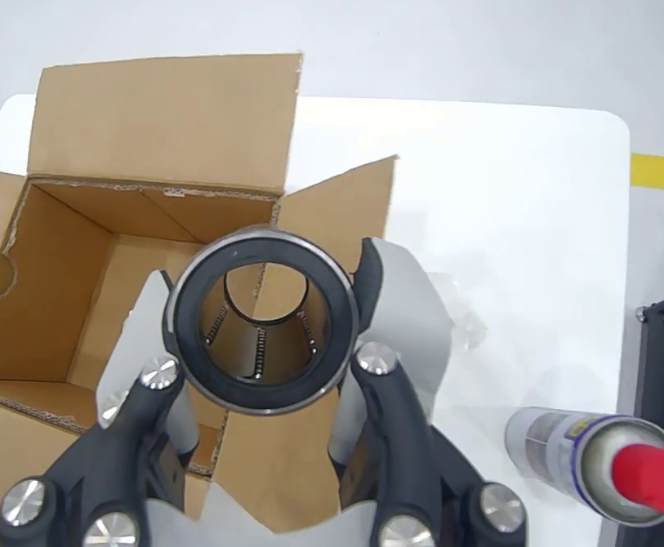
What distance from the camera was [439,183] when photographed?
0.480m

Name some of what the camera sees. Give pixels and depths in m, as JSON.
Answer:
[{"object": "bearing sleeve", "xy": [266, 398], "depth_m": 0.096}]

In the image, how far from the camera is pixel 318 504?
0.686 feet

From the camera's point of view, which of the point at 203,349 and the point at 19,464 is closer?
the point at 203,349

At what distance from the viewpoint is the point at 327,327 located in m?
0.103

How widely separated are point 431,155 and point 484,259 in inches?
5.59

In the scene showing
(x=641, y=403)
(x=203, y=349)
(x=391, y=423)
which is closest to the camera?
(x=391, y=423)

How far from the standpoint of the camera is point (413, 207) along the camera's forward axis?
0.478 metres

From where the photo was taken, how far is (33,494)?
2.39 inches

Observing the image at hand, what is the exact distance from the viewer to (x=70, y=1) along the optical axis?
1.767 metres

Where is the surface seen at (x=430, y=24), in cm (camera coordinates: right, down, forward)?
(34.0, -87.1, 138.8)

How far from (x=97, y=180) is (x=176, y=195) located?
0.301 feet

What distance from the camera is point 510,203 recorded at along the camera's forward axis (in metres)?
0.459

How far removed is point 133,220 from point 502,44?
136.1 cm

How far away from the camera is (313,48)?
56.30 inches

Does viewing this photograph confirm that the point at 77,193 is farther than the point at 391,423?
Yes

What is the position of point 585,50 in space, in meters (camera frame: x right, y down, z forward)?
(0.785, -0.693, 1.266)

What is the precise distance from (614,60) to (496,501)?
1.592 meters
